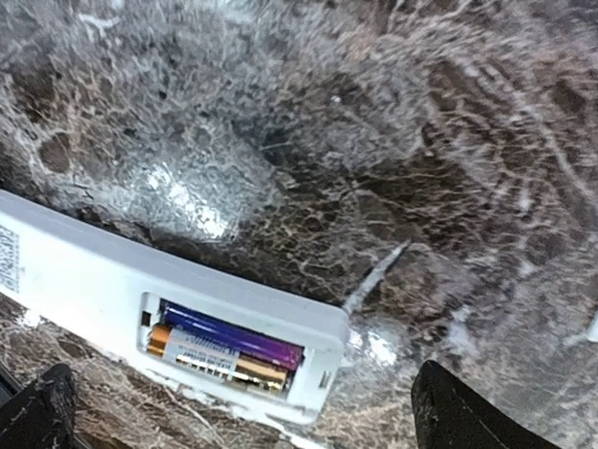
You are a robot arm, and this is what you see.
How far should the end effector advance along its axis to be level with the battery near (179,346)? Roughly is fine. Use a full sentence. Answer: Depth-wise, along the approach, the battery near (179,346) lies in front of the fingers by 2 cm.
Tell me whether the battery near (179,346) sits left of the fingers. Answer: yep
